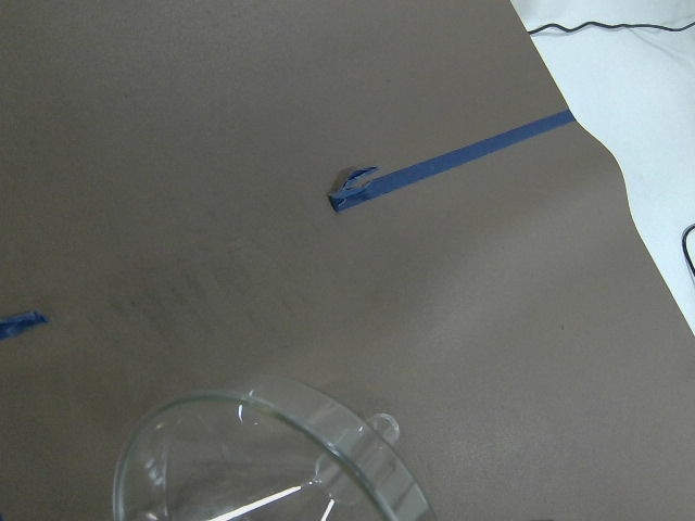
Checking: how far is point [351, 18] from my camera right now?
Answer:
The camera is 30.4 centimetres from point [351, 18].
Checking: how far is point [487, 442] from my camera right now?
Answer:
The camera is 25.8 centimetres from point [487, 442].
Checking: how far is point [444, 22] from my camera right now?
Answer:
The camera is 33.9 centimetres from point [444, 22].
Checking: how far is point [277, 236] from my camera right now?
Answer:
The camera is 24.2 centimetres from point [277, 236].
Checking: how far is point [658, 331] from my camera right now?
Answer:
The camera is 33.9 centimetres from point [658, 331].
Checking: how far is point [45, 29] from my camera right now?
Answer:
The camera is 22.4 centimetres from point [45, 29].
